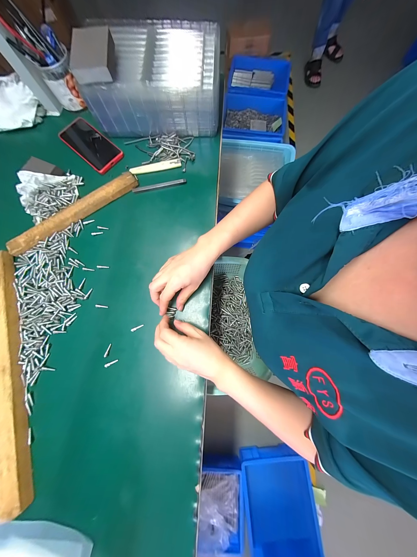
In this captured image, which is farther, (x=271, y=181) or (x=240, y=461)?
(x=240, y=461)

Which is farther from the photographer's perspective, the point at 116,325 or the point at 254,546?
the point at 254,546

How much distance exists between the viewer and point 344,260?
158 mm

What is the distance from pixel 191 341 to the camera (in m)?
0.284

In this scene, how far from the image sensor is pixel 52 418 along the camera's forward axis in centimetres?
32.2

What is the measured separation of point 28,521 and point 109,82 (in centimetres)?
75.3

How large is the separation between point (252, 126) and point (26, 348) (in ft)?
5.182

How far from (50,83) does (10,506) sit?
787mm

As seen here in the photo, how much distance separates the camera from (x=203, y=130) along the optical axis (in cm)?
42.0

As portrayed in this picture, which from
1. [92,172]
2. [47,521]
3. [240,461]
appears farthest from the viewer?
[240,461]

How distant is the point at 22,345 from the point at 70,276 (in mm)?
150

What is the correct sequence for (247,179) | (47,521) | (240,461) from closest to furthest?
(47,521)
(247,179)
(240,461)

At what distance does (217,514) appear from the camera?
0.755 meters

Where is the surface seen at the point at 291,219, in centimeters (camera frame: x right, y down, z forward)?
(11.3, -8.0, 24.2)

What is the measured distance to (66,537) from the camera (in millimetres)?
275

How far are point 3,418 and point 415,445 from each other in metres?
0.541

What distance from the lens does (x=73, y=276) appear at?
0.371m

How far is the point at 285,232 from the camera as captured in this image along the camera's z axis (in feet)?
0.798

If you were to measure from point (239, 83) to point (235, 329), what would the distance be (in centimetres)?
164.9

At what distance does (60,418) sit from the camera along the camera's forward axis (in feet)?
1.053

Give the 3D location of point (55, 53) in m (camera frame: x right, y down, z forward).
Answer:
(-0.328, -0.482, 0.382)

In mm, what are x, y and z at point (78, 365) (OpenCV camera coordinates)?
(-245, 164, 337)
